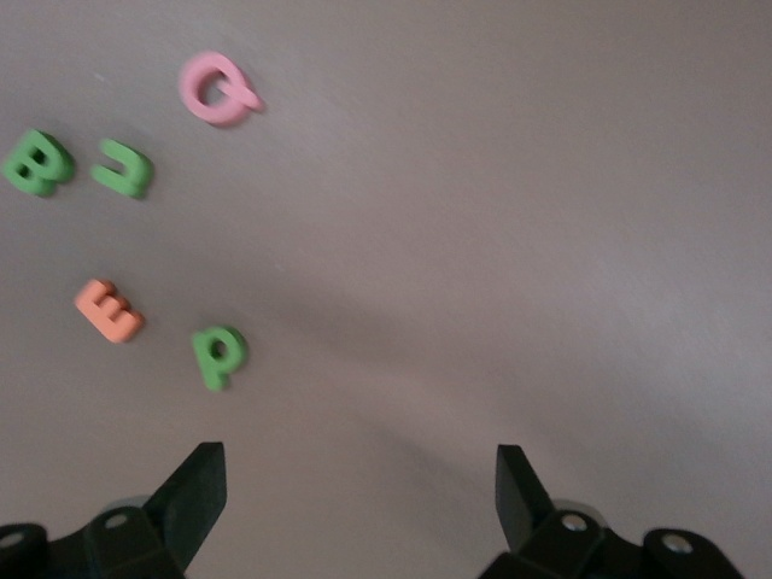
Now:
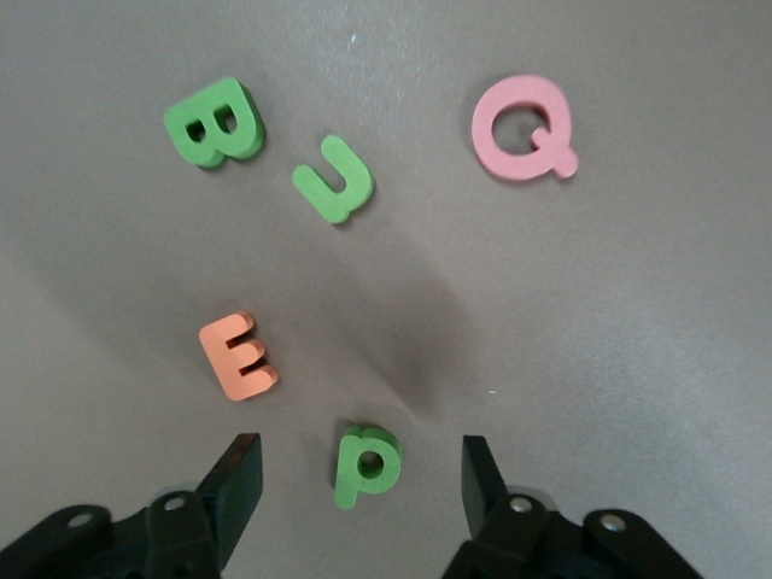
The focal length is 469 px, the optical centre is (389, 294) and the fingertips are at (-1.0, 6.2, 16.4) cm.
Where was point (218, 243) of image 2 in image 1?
[69, 240]
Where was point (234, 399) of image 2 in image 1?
[115, 341]
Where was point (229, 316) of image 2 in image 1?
[89, 283]
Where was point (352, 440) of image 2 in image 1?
[200, 337]
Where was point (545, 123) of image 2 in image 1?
[225, 78]
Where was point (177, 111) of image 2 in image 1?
[7, 163]
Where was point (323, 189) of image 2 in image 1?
[116, 177]
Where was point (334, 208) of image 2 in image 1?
[128, 186]
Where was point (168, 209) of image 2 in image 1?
[29, 231]
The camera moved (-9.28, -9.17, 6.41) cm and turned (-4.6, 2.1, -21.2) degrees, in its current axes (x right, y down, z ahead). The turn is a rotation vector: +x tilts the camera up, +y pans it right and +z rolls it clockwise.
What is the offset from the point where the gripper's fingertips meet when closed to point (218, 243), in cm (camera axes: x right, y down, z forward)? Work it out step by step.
Match in image 1: (69, 240)
Lens distortion: small
Corrected for the turn = (69, 240) rotated by (4.6, -2.1, 21.2) degrees = (86, 79)
Parallax in y = 79 - 243 = -164 px
Pixels from centre = 79 - 294 = -215 px
Depth = (focal length · move down - pixels from centre · move ahead) / parallax = (469 · (-9.17) - (-215) · 6.41) / (-164) = (-4300.73 - (-1378.15)) / (-164) = -2922.58 / (-164) = 17.8 cm
Right of the camera = (x - centre x) · depth / focal length = (218 - 389) · 17.8 / 469 = -6.5 cm
Down from the camera = (y - centre y) · depth / focal length = (243 - 294) · 17.8 / 469 = -1.9 cm
From the fingertips = (right, down, depth) - fingertips = (-6.5, -1.9, 17.8) - (-1.0, 6.2, 16.4) = (-5.5, -8.1, 1.4) cm
Is that point where the fingertips would close? no
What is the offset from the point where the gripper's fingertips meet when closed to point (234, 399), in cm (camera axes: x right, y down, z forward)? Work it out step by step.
Match in image 1: (115, 341)
Lens distortion: small
Corrected for the turn = (115, 341) rotated by (4.6, -2.1, 21.2) degrees = (99, 197)
Parallax in y = 197 - 399 = -202 px
Pixels from centre = 197 - 294 = -97 px
Depth = (focal length · move down - pixels from centre · move ahead) / parallax = (469 · (-9.17) - (-97) · 6.41) / (-202) = (-4300.73 - (-621.77)) / (-202) = -3678.96 / (-202) = 18.2 cm
Right of the camera = (x - centre x) · depth / focal length = (234 - 389) · 18.2 / 469 = -6.0 cm
Down from the camera = (y - centre y) · depth / focal length = (399 - 294) · 18.2 / 469 = 4.1 cm
From the fingertips = (right, down, depth) - fingertips = (-6.0, 4.1, 18.2) - (-1.0, 6.2, 16.4) = (-5.0, -2.1, 1.8) cm
Is that point where the fingertips would close? no
